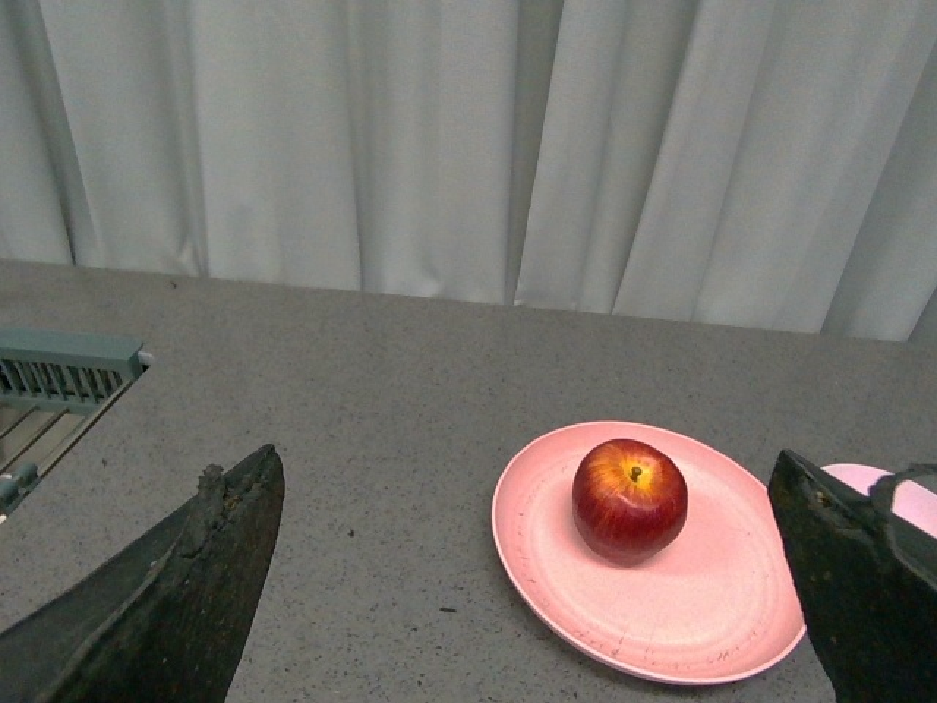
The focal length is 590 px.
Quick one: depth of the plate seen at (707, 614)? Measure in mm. 391 millimetres
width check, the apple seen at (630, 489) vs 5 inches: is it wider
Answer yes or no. no
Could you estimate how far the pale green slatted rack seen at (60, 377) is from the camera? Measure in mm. 640 millimetres
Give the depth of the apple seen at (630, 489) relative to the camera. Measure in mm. 391 millimetres
